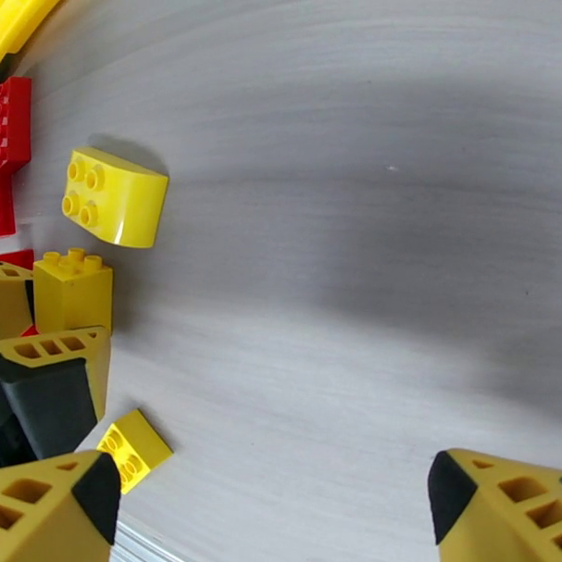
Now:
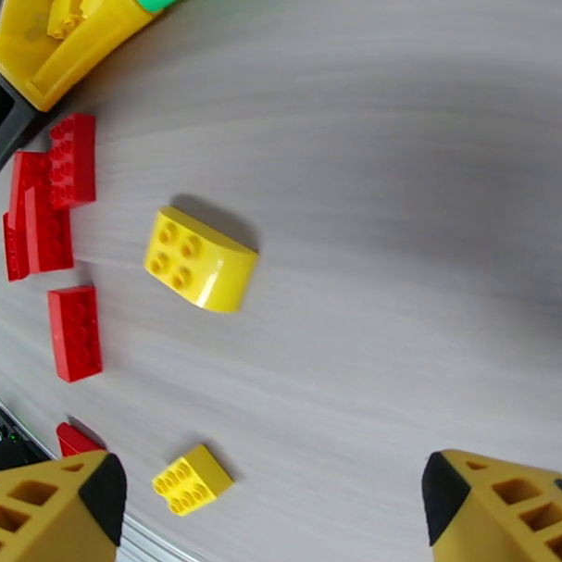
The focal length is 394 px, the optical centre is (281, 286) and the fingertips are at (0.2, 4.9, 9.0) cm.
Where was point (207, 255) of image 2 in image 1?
[111, 182]
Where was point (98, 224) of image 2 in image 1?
[32, 182]
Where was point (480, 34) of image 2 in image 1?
out of view
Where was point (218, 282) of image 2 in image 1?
[129, 213]
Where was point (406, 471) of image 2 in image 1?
[365, 437]
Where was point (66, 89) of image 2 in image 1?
[2, 56]
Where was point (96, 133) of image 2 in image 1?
[32, 93]
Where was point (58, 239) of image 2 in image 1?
[0, 206]
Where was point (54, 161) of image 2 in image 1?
out of view
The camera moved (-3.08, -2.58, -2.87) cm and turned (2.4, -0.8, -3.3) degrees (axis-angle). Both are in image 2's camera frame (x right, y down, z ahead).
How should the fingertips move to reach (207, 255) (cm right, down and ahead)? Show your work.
In image 1: (111, 182)
Lens distortion: too large to triangulate
Estimated depth ~ 17.4 cm
Right of the camera = (x - centre x) * depth / focal length = (207 - 281) * 17.4 / 394 = -3.3 cm
Down from the camera = (y - centre y) * depth / focal length = (255 - 286) * 17.4 / 394 = -1.4 cm
From the fingertips = (right, down, depth) - fingertips = (-3.3, -1.4, 17.4) - (0.2, 4.9, 9.0) = (-3.5, -6.3, 8.4) cm
If I closed now, would that point be between the fingertips? no
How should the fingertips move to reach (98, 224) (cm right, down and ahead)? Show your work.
In image 1: (32, 182)
Lens distortion: too large to triangulate
Estimated depth ~ 24.1 cm
Right of the camera ~ -12.3 cm
Down from the camera ~ -4.2 cm
From the fingertips = (right, down, depth) - fingertips = (-12.3, -4.2, 24.1) - (0.2, 4.9, 9.0) = (-12.5, -9.1, 15.1) cm
If I closed now, would that point be between the fingertips? no
